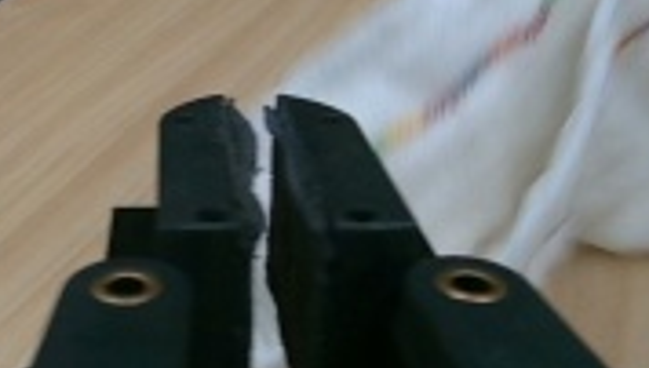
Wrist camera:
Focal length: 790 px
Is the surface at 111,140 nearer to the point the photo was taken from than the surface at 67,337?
no
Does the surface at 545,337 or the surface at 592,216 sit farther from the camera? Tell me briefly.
The surface at 592,216 is more distant.
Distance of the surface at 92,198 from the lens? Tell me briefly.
About 32.0 centimeters from the camera.
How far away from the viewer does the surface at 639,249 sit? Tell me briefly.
Looks like 28.2 centimeters.
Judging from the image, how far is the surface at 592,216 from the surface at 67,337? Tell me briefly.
roughly 24.2 centimeters
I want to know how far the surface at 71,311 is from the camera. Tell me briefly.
It's about 6.7 centimeters away.
